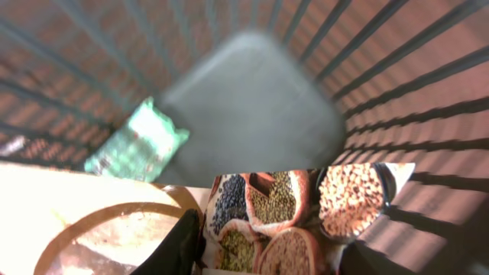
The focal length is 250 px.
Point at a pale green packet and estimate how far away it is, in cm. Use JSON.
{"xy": [133, 156], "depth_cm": 31.9}
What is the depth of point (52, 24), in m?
0.17
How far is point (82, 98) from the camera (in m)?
0.25
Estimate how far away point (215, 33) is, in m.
0.33
